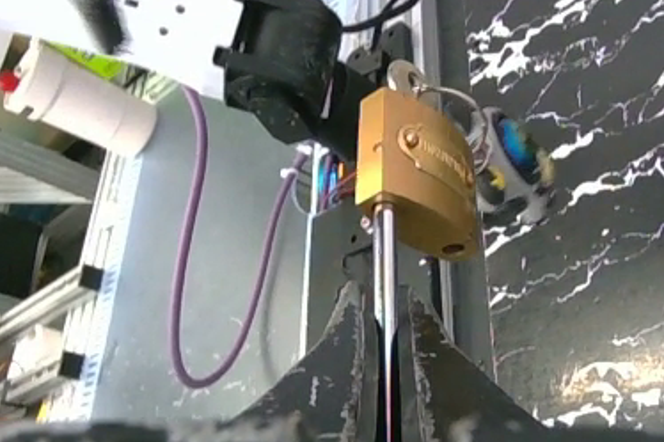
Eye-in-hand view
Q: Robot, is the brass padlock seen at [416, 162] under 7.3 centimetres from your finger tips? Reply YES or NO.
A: YES
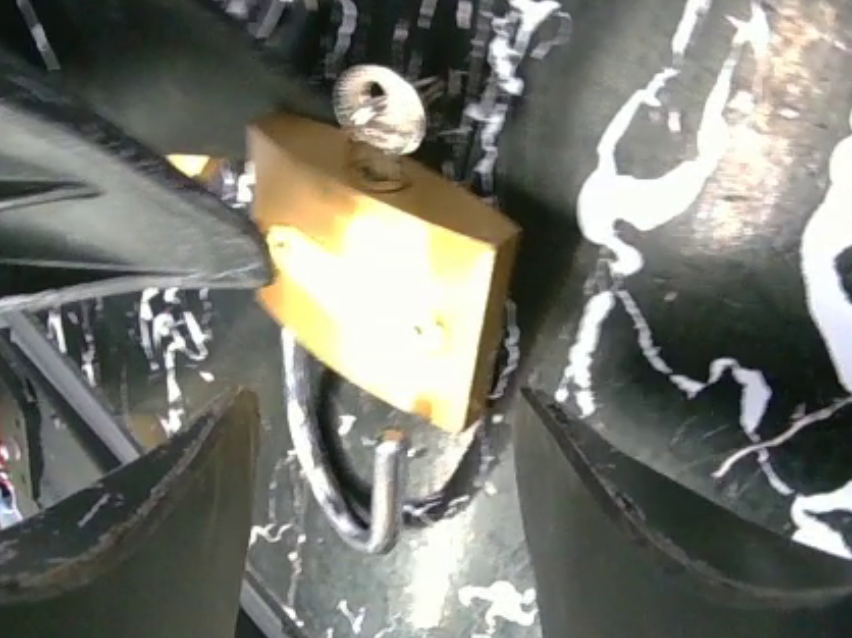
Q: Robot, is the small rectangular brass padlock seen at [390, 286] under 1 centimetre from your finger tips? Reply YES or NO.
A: NO
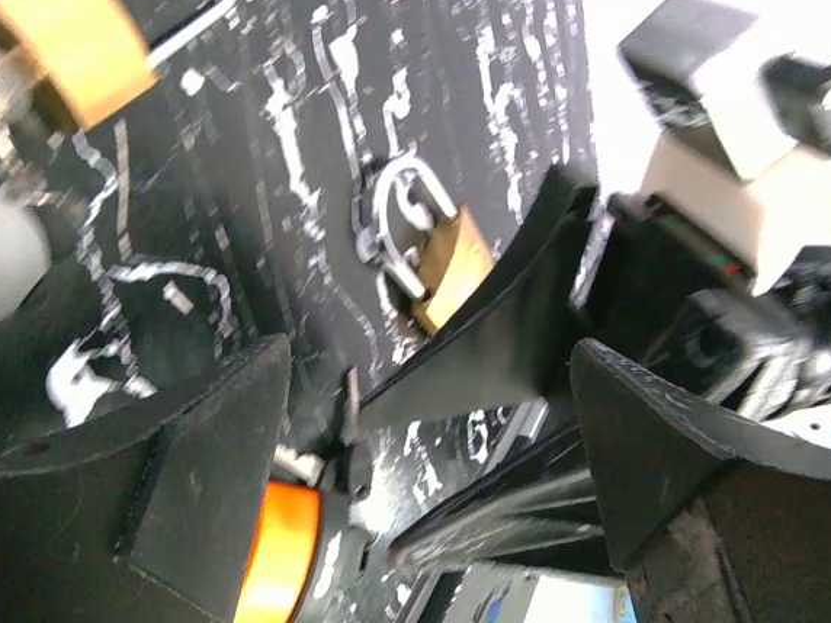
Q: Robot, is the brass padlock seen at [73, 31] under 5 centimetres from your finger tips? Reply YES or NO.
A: NO
